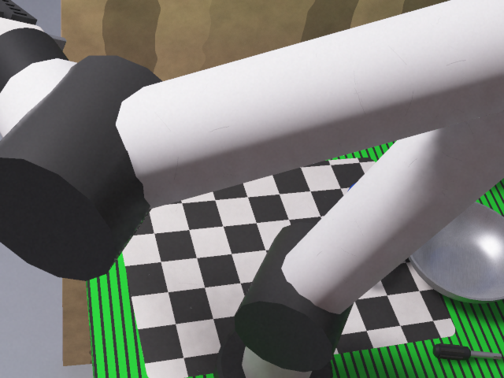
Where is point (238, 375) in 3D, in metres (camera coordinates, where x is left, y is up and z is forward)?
(0.014, -0.195, 0.867)

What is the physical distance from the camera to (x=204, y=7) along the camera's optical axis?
1.210m

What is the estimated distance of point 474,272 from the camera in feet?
3.468

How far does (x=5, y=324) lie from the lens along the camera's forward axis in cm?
193.2

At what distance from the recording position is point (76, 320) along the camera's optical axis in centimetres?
175.5

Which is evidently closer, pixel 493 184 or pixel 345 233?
pixel 493 184

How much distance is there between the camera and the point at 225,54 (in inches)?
50.61

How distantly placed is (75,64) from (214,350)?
47.5cm

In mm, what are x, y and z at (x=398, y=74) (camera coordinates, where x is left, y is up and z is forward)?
(-83, 65, 470)

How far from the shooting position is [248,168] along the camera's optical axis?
0.487 metres

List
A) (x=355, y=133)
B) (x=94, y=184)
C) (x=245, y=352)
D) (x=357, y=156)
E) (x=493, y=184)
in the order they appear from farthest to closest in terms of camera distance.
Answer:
(x=357, y=156), (x=245, y=352), (x=493, y=184), (x=355, y=133), (x=94, y=184)

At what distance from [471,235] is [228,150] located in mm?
686

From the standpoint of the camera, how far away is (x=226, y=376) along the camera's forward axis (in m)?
0.863

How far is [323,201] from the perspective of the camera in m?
1.102

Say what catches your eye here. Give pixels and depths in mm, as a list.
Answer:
- screwdriver (461, 353): 956 mm

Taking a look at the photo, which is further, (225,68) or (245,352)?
(245,352)

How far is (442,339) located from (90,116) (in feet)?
2.100
